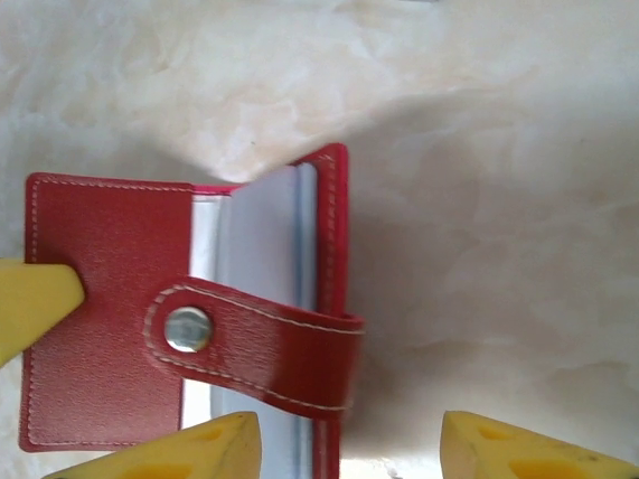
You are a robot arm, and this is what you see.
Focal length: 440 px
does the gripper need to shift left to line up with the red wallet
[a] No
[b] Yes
[b] Yes

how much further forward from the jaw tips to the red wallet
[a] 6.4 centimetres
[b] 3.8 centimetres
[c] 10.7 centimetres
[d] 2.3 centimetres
[a] 6.4 centimetres

